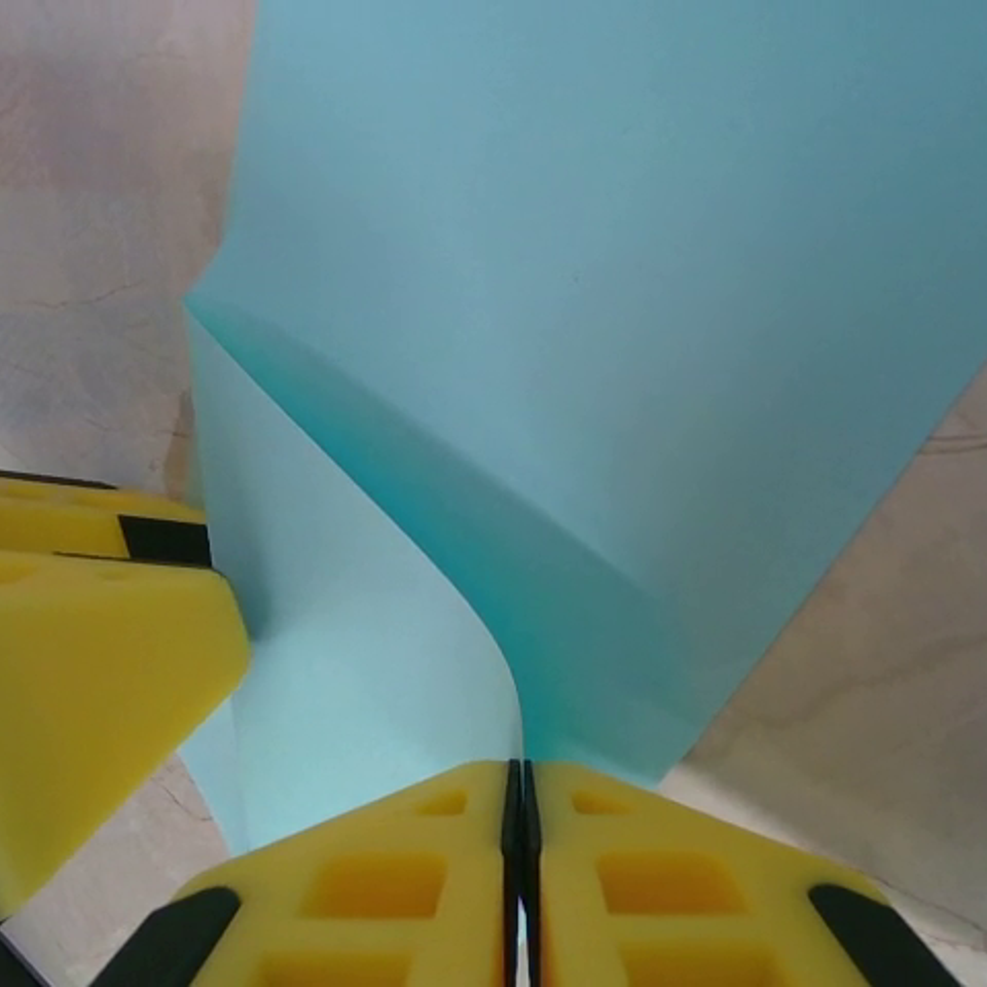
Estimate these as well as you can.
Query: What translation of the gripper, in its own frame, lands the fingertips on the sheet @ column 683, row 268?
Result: 16 millimetres to the right, 57 millimetres up, 15 millimetres forward
